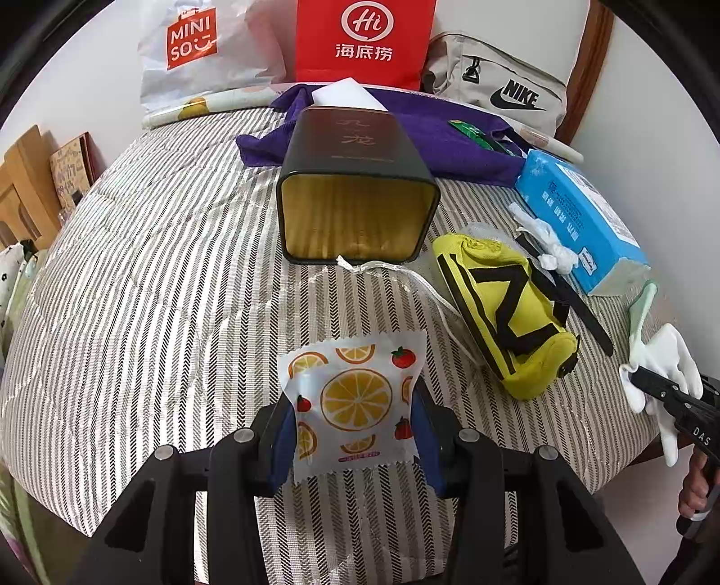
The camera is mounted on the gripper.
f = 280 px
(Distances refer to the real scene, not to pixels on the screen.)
the spot at (488, 370)–the spot at (220, 240) distance: 186 millimeters
the spot at (135, 227) depth: 170 millimeters
the spot at (411, 289) camera depth: 162 millimeters
viewer distance to the spot at (220, 240): 167 millimeters
viewer distance to the spot at (488, 370): 140 millimeters
sensor-to-spot at (463, 86) distance: 350 millimeters
depth of the spot at (376, 487): 104 millimeters
camera depth of the spot at (347, 178): 115 millimeters
